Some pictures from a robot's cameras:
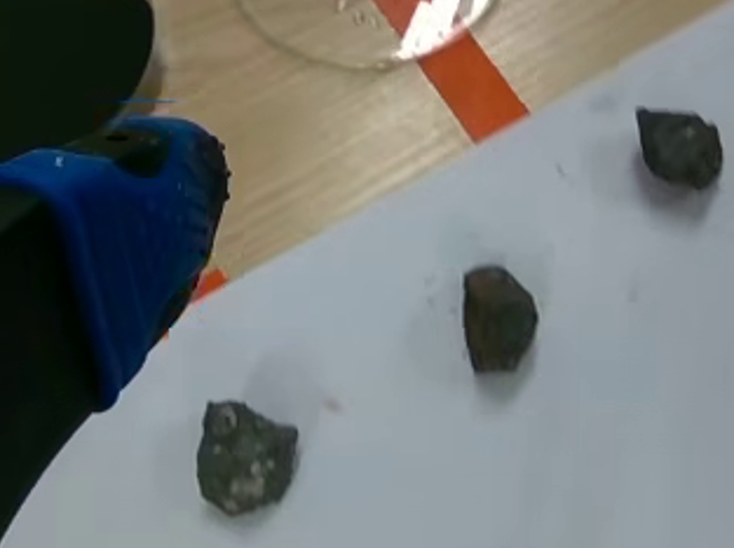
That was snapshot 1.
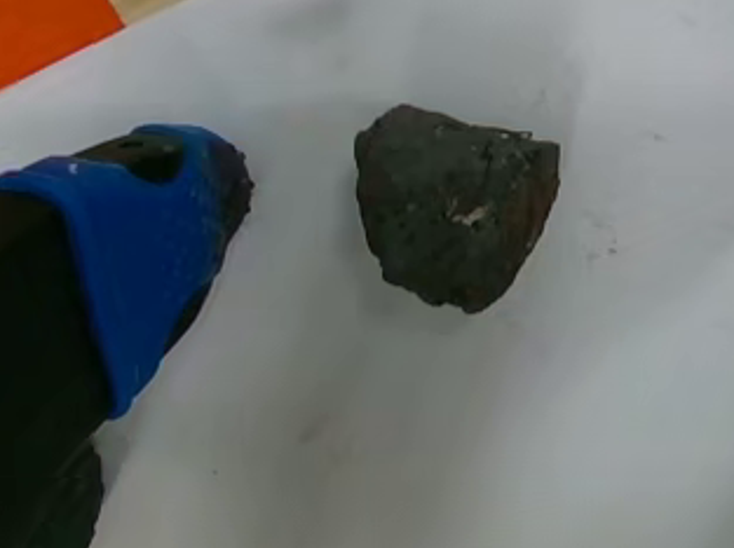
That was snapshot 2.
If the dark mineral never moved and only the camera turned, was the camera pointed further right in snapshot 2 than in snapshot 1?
no
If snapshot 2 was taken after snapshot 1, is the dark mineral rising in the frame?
yes
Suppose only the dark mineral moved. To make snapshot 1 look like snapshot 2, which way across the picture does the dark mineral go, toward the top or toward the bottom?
toward the top
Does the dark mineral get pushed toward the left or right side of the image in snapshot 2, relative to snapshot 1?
right
